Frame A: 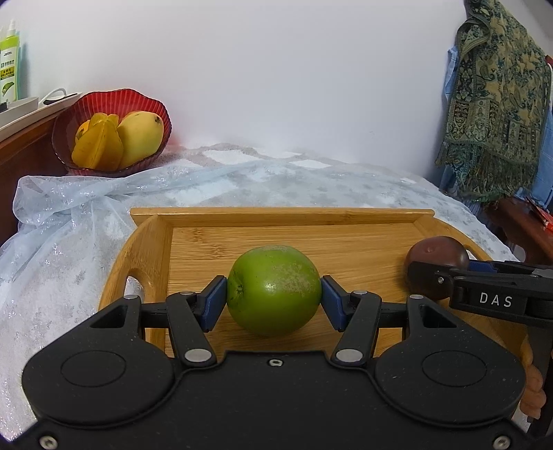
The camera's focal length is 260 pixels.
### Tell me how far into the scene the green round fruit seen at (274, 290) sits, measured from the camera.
12.6 cm or so.

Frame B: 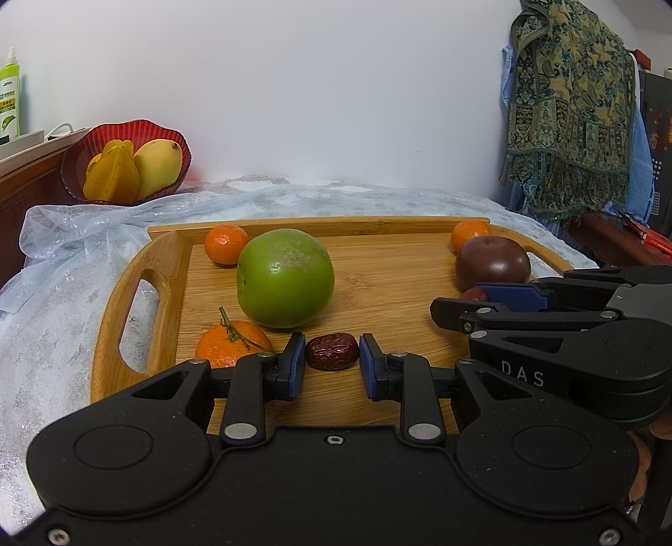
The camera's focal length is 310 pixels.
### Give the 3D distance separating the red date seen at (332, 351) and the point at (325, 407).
Somewhere around 3.0 cm.

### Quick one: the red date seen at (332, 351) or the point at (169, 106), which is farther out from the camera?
The point at (169, 106) is further away.

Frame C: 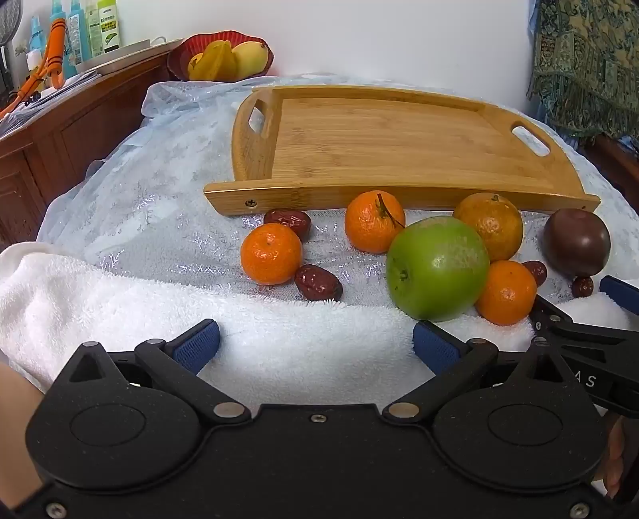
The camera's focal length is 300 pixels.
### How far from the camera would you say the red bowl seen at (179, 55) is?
47.6 cm.

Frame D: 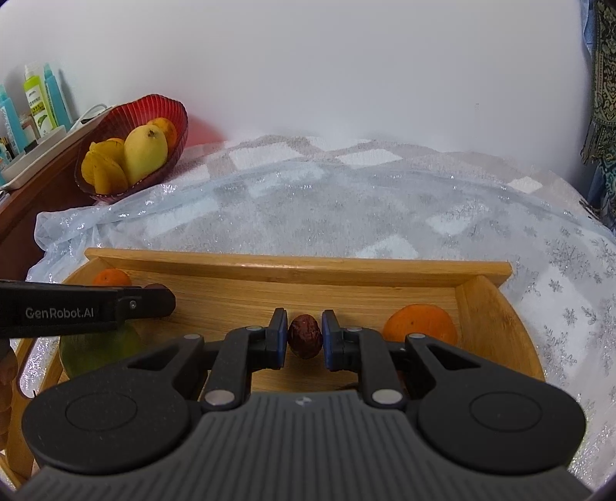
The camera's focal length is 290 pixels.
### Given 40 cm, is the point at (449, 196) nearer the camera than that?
Yep

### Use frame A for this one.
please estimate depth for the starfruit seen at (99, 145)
It's about 28.4 cm away.

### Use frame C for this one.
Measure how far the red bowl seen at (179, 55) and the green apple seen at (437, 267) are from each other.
Looks like 64.1 cm.

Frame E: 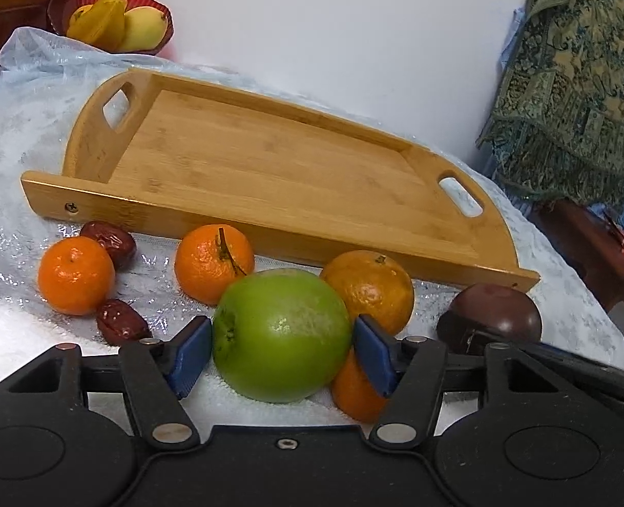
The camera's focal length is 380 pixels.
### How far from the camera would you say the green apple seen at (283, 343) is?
The green apple seen at (283, 343) sits about 13.9 cm away.

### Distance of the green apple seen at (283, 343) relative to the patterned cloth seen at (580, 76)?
I'd say 92.1 cm.

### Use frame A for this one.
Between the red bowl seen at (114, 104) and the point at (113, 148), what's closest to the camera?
The point at (113, 148) is nearer the lens.

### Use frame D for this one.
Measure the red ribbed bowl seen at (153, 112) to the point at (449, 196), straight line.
Straight line: 49.1 cm.

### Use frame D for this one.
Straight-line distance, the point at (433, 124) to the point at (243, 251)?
Estimated: 38.0 cm.

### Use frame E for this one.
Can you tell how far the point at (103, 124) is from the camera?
About 22.5 cm from the camera.

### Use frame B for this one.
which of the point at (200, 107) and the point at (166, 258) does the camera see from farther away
That would be the point at (200, 107).

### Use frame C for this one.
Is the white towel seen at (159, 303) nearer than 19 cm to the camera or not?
Yep

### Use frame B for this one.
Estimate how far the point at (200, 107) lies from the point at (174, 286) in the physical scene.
Roughly 45.7 cm in a straight line.

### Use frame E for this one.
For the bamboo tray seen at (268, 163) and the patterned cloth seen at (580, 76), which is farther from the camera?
That would be the patterned cloth.

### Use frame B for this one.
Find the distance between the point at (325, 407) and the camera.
Estimated at 14.7 cm.

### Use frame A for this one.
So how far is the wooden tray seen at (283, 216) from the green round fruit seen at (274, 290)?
Somewhere around 14.5 cm.

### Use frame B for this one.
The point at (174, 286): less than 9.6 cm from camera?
Nope

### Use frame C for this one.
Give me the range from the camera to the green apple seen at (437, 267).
It's 13.7 cm away.

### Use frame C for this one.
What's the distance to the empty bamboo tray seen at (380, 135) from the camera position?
It's roughly 29.3 cm from the lens.

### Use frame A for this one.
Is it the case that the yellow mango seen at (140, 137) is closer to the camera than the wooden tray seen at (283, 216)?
Nope

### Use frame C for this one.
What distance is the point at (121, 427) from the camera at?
4.5 cm.

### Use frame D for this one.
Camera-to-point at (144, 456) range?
Somewhere near 3.4 cm.

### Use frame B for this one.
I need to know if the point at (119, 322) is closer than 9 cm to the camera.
Nope

